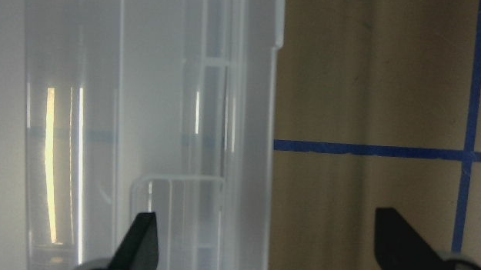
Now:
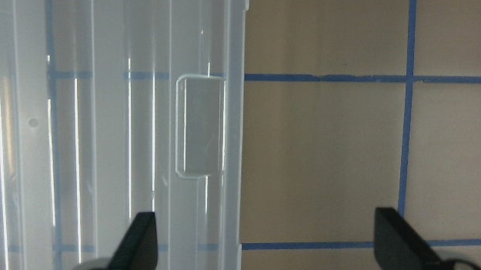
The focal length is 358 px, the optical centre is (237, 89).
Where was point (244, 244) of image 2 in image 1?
out of view
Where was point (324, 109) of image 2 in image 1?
out of view
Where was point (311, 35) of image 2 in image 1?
out of view
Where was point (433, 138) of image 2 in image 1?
out of view
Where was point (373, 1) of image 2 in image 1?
out of view
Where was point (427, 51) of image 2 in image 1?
out of view
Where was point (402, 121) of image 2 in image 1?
out of view
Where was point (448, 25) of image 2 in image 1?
out of view
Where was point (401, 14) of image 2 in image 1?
out of view
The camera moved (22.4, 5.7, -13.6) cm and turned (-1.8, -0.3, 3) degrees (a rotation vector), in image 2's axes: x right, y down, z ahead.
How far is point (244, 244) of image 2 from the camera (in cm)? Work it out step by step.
In image 1: out of view, so can't triangulate
Estimated depth ≈ 49.9 cm
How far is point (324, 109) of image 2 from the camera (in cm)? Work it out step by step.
In image 1: out of view, so can't triangulate
Estimated depth ≈ 48.0 cm
